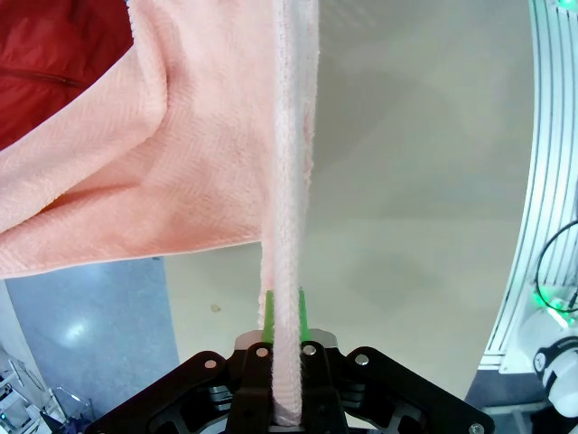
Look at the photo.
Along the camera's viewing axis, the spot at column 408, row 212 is 451 millimeters out.
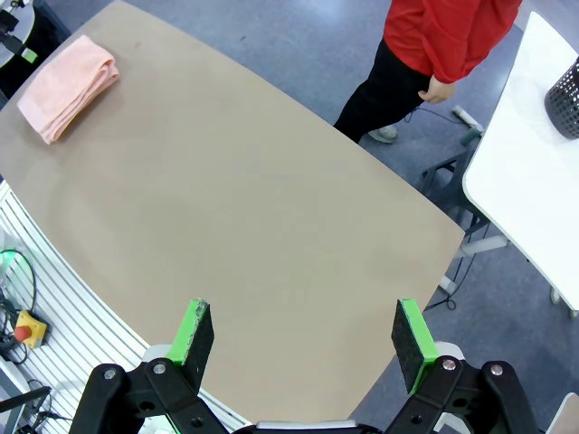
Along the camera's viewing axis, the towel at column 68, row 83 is 609 millimeters out.
